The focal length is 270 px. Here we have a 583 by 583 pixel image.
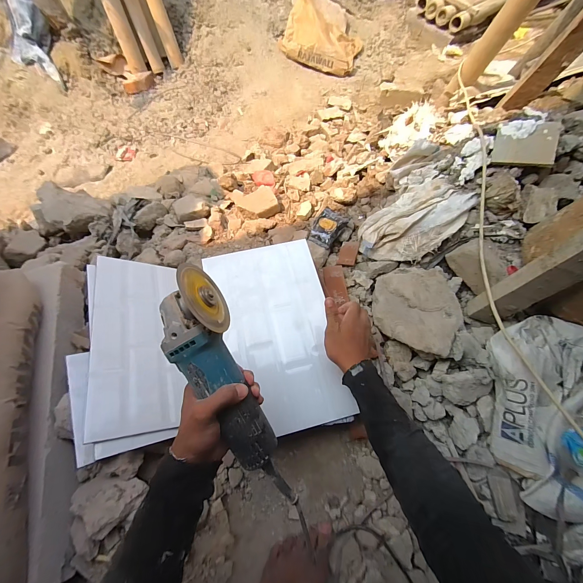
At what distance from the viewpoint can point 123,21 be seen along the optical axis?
4.284 feet

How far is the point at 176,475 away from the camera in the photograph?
1.058 ft

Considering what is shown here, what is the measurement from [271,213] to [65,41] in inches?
58.92

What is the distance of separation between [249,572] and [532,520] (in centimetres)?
54.5

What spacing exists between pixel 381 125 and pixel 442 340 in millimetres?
875

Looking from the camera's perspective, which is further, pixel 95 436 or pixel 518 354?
pixel 518 354

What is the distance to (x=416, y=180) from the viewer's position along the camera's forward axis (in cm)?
69.2

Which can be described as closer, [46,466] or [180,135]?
[46,466]

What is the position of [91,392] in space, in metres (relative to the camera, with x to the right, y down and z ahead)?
(-0.336, 0.170, 0.464)

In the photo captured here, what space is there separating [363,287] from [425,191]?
274mm

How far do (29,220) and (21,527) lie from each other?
42.95 inches

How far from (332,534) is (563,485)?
43.2cm

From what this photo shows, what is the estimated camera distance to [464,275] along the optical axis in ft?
2.063

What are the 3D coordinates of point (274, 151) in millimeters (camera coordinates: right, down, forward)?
(-69, -572, 1130)

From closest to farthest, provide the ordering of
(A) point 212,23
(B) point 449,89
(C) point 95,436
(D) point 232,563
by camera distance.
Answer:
(C) point 95,436 → (D) point 232,563 → (B) point 449,89 → (A) point 212,23

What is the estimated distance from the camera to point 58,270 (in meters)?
0.641

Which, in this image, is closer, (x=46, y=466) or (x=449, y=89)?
(x=46, y=466)

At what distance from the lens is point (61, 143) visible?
1243 millimetres

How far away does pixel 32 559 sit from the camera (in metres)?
0.395

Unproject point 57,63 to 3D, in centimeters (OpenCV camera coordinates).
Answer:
(-113.1, -110.0, 134.0)

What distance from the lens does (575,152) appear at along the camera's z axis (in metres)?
0.633

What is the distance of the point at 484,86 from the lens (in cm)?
102.0

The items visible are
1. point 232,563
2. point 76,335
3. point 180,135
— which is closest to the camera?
point 232,563
